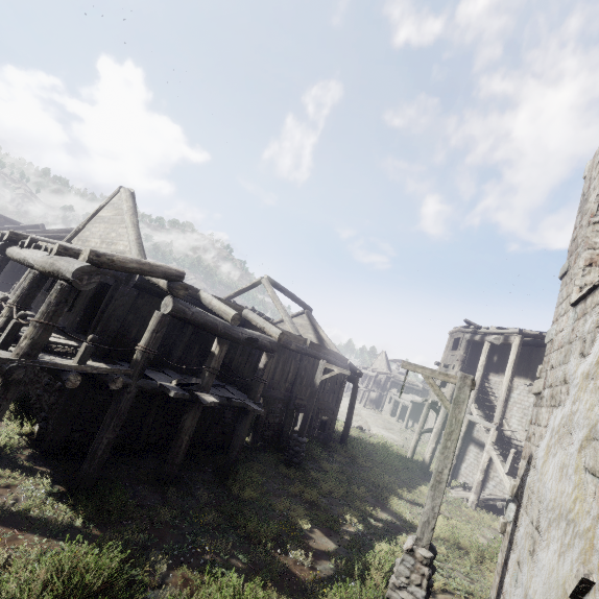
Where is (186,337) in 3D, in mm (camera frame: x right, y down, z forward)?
(-4031, 1377, 11825)

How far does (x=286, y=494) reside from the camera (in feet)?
37.6

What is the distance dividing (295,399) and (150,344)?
10111mm

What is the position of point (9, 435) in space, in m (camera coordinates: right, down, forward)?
(-7.90, 3.73, 9.02)

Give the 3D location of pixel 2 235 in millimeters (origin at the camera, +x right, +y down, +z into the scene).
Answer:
(-11502, -2456, 12956)

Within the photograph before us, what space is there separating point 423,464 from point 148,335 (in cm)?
2061

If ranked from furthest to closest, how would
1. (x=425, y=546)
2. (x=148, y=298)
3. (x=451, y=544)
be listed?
(x=451, y=544) > (x=148, y=298) > (x=425, y=546)

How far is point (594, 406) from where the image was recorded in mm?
4440

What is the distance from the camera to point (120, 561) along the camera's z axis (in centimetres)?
611

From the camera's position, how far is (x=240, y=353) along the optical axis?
46.1 ft

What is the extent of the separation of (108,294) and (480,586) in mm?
13778

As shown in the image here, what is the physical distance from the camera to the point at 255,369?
48.7 ft

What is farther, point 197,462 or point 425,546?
point 197,462

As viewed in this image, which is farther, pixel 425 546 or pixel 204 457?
pixel 204 457

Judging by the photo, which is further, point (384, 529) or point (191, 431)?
point (384, 529)

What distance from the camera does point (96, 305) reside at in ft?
37.9

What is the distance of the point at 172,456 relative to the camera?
961cm

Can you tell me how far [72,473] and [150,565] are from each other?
144 inches

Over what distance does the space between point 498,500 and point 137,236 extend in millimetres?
21274

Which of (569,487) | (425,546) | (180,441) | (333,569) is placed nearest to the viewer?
(569,487)

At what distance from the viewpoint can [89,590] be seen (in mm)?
4912

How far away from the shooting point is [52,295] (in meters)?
7.22

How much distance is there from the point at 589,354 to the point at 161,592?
8.18 metres
